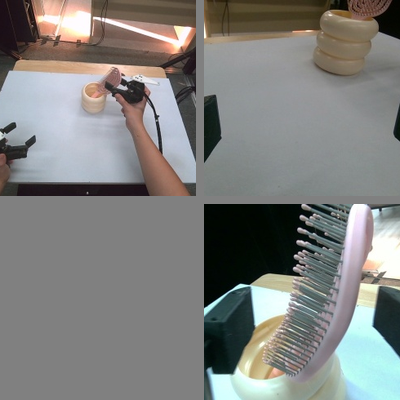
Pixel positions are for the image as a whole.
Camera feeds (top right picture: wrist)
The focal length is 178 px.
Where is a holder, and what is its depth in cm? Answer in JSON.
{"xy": [346, 40], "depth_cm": 29.8}
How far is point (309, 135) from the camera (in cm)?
20.7
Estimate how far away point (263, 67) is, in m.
0.33
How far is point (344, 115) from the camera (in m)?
0.24
